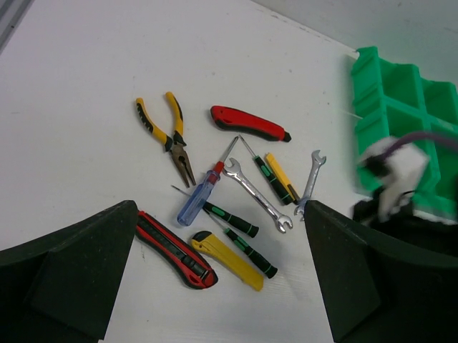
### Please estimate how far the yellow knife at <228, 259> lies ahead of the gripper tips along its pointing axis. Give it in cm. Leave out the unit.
7.6

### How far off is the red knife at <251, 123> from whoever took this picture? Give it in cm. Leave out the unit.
47.7

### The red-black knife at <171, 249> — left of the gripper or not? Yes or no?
Yes

